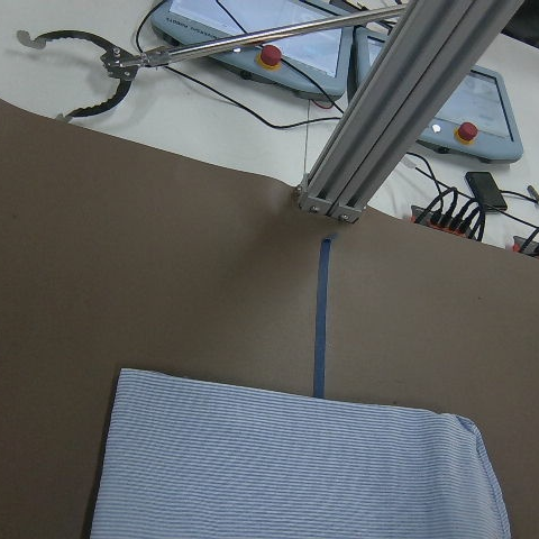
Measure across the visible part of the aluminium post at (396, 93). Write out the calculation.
Physical size ≈ 6.6 cm
Edges: (369, 73), (431, 120)
Apparent size = √((431 - 369)² + (120 - 73)²) = 78 px
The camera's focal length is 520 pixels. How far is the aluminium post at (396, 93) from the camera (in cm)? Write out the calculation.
Depth = focal length · physical size / apparent size = 520 · 6.6 / 78 = 44.0 cm
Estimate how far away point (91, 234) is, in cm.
45.1
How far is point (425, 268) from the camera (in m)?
0.563
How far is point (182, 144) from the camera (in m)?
0.676
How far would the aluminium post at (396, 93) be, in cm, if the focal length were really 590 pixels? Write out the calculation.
Depth = focal length · physical size / apparent size = 590 · 6.6 / 78 = 49.9 cm
